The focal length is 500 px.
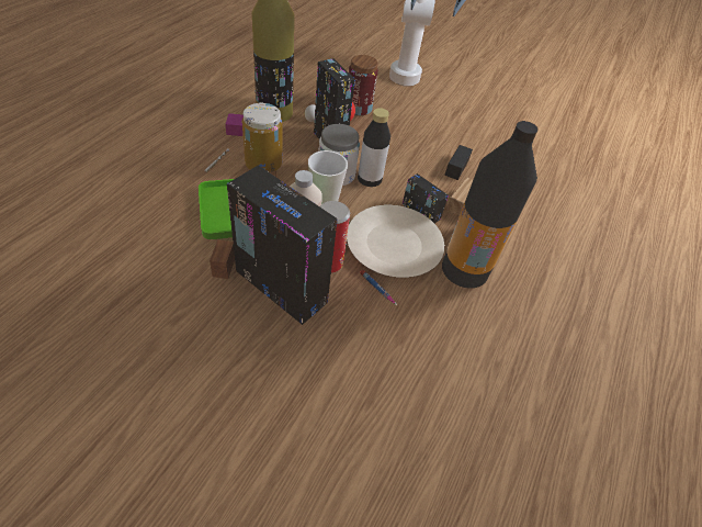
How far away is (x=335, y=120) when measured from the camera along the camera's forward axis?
3.459ft

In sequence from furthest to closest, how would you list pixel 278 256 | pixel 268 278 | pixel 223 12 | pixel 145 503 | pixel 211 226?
pixel 223 12 > pixel 211 226 > pixel 268 278 > pixel 278 256 > pixel 145 503

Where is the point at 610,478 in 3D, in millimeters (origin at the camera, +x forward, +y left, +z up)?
(715, -364, -301)

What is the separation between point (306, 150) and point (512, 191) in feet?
1.744

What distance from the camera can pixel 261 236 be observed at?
2.445ft

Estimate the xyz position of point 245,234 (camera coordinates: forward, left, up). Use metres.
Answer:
(0.777, 0.165, 0.045)

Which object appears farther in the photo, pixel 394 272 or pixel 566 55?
pixel 566 55

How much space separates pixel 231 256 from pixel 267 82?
1.480 ft

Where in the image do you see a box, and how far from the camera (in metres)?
(425, 198), 0.981 metres

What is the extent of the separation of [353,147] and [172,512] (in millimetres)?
694

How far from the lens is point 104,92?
3.901 ft

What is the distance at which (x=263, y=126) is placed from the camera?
96.5 centimetres

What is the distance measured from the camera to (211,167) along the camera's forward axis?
3.432 feet

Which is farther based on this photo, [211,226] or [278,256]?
[211,226]

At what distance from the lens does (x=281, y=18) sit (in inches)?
39.50

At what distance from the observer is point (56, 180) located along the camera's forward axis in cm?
98.0

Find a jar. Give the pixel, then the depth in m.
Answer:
(262, 136), 0.978 m

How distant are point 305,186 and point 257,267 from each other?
160mm

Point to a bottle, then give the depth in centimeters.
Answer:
(374, 149), 99.2 centimeters

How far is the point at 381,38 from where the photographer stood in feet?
4.942
